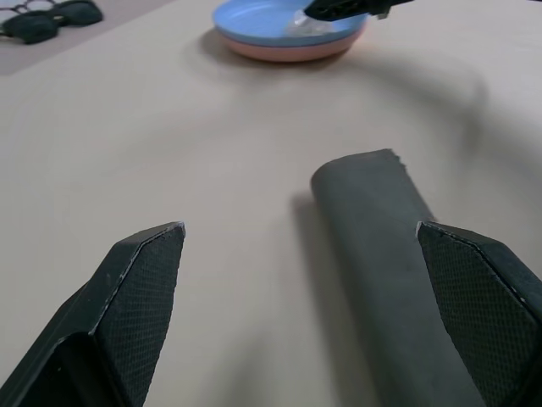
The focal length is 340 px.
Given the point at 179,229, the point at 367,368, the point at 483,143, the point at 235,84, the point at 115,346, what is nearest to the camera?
the point at 115,346

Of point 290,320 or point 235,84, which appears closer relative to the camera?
point 290,320

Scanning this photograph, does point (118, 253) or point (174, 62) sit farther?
point (174, 62)

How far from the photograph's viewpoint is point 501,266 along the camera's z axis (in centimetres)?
6.8

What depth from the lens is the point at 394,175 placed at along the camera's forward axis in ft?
0.641

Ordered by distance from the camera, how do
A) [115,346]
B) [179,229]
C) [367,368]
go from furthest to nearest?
[367,368] → [179,229] → [115,346]

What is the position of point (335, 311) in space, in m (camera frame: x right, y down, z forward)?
(0.033, 0.056, 0.175)

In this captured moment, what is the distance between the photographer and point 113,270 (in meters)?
0.067

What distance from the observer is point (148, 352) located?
0.236ft

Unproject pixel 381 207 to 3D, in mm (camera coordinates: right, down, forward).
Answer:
(58, 1, 178)

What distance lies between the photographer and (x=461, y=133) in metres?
0.278

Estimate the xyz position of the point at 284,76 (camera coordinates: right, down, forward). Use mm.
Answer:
(14, -138, 362)

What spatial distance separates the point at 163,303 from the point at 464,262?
2.85 inches

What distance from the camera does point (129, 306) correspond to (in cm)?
6.5

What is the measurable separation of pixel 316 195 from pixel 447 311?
0.128 meters

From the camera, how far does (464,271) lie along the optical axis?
77 millimetres

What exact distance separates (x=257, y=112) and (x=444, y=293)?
10.27 inches

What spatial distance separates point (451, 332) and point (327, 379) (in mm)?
86

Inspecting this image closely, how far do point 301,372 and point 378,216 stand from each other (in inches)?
3.36

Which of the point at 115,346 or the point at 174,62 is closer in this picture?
the point at 115,346

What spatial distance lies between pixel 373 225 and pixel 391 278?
31mm

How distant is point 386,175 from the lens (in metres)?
0.195

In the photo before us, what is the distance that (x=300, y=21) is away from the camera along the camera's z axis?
0.380 metres
